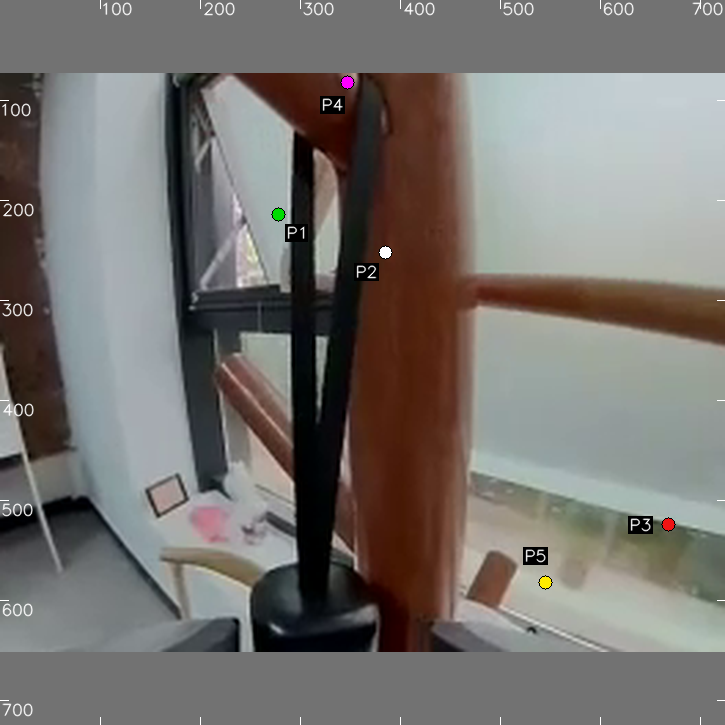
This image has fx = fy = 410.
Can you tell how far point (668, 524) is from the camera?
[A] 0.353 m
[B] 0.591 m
[B]
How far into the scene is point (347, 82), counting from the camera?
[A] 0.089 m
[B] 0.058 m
[A]
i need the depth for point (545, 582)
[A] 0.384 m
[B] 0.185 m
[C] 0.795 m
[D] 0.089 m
[C]
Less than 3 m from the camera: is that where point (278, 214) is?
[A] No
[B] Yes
[B]
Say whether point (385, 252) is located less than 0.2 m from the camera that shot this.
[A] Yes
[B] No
[A]
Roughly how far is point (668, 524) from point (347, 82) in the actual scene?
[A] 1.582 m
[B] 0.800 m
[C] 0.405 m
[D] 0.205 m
[B]
